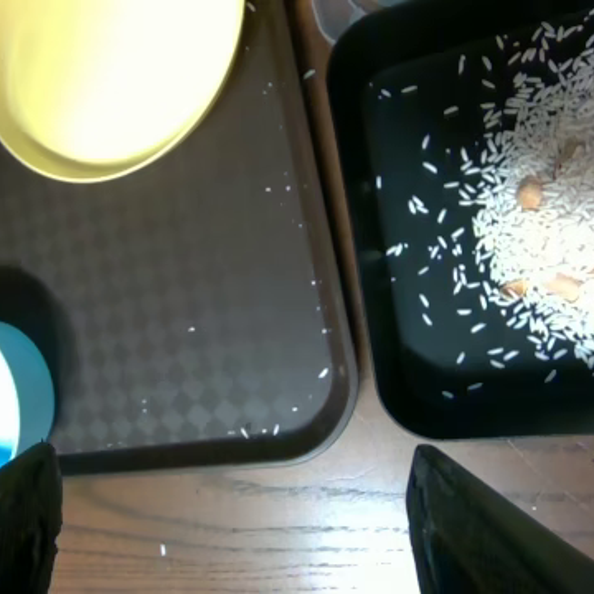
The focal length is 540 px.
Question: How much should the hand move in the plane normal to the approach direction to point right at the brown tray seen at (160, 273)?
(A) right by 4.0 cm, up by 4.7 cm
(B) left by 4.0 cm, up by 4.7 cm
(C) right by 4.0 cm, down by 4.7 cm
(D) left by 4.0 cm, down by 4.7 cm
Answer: D

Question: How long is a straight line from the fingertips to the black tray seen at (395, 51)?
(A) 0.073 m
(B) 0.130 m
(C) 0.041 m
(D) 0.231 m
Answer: D

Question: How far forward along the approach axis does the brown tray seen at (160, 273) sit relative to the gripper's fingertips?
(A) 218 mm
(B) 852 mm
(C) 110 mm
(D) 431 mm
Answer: A

